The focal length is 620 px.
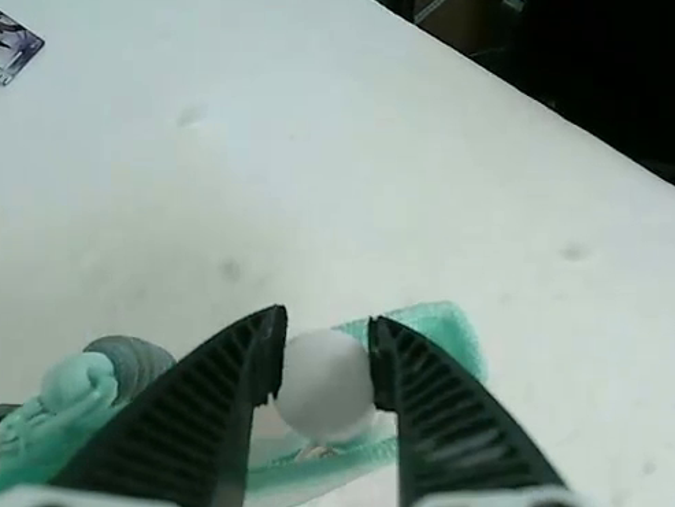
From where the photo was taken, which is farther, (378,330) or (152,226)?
(152,226)

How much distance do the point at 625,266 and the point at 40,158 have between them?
0.380 m

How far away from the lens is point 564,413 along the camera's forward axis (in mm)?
355

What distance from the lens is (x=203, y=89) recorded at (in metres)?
0.427

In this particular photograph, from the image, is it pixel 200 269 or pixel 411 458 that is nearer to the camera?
pixel 411 458

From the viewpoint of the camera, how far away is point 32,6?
0.441 metres

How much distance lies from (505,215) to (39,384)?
296mm

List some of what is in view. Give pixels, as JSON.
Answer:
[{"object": "pouch", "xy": [438, 325]}]

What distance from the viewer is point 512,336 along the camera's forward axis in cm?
37.2

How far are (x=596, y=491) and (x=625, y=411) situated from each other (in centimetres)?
5.1

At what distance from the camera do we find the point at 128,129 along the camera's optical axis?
40.3cm

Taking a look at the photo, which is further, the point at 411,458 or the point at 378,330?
the point at 378,330

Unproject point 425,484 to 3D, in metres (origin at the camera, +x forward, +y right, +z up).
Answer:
(0.086, 0.012, -0.031)

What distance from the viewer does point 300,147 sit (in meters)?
0.415

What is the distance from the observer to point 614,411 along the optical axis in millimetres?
360

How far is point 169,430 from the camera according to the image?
0.095 m

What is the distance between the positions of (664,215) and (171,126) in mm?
344

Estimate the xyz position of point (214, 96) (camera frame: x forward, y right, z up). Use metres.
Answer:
(0.426, -0.086, 0.109)
